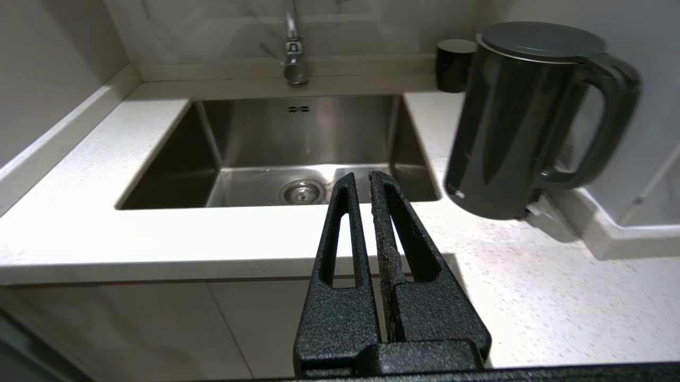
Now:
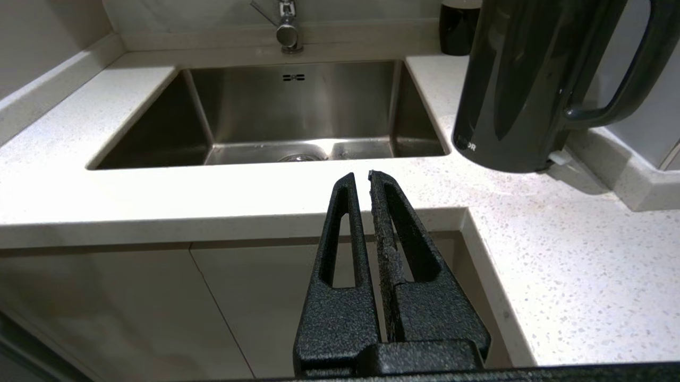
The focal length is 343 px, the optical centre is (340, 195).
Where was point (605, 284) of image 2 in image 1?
[567, 329]
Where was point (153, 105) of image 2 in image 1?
[169, 140]
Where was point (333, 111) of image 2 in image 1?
[335, 139]
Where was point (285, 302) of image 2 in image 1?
[291, 327]
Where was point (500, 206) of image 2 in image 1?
[482, 252]
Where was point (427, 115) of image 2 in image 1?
[421, 155]
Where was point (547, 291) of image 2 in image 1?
[518, 335]
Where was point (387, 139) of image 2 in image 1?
[385, 165]
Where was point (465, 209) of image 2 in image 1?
[452, 255]
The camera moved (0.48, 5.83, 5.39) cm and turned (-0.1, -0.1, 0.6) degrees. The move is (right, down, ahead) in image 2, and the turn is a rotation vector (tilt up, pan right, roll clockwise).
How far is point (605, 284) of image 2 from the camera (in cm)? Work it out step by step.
Match in image 1: (567, 329)
Lens distortion: small
Without the rotation = (567, 329) rotated by (0.1, 0.1, -0.6) degrees = (569, 326)
Disparity in y = 326 - 284 = 42 px
Pixels from centre = 326 - 195 = 131 px
Depth = (focal length * move down - pixels from centre * move ahead) / disparity = (343 * 5.83 - 131 * 5.39) / 42 = (1999.69 - 706.09) / 42 = 1293.6 / 42 = 30.8 cm
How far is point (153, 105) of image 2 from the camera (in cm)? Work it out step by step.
Match in image 1: (169, 140)
Lens distortion: small
Without the rotation = (169, 140) rotated by (0.1, 0.1, -0.6) degrees = (169, 141)
Disparity in y = 141 - 105 = 36 px
Pixels from centre = 141 - 195 = -54 px
Depth = (focal length * move down - pixels from centre * move ahead) / disparity = (343 * 5.83 - (-54) * 5.39) / 36 = (1999.69 - (-291.06)) / 36 = 2290.75 / 36 = 63.6 cm
